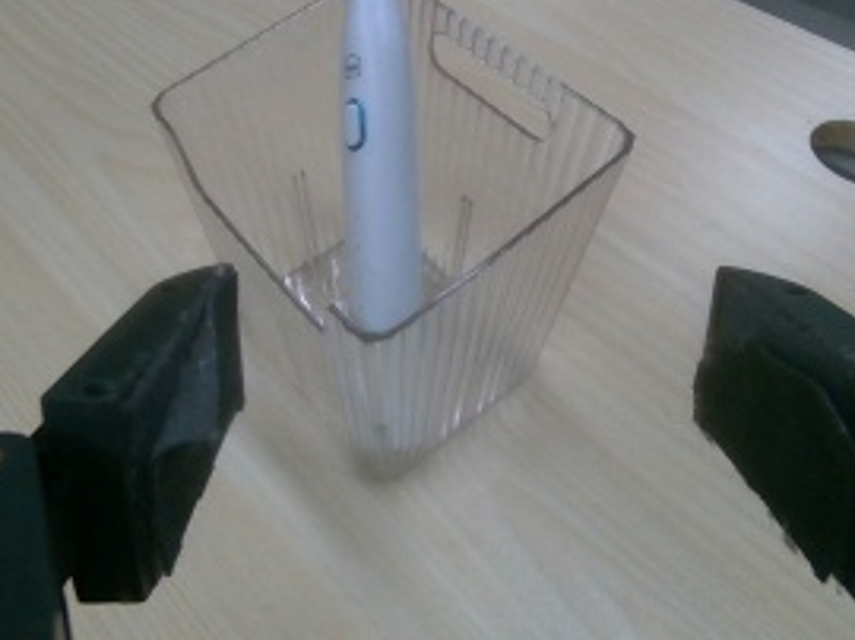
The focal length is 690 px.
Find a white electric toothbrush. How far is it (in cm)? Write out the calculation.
Position in the image: (378, 128)
Edges: (346, 106), (413, 105)
Span in pixels = √((413 − 346)² + (106 − 105)²) = 67 px
Physical span ≈ 2.1 cm
Depth = focal length × physical span ÷ span in pixels = 690 × 2.1 ÷ 67 = 21.6 cm
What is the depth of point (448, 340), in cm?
17.5
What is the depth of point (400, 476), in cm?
24.1
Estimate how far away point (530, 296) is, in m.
0.200
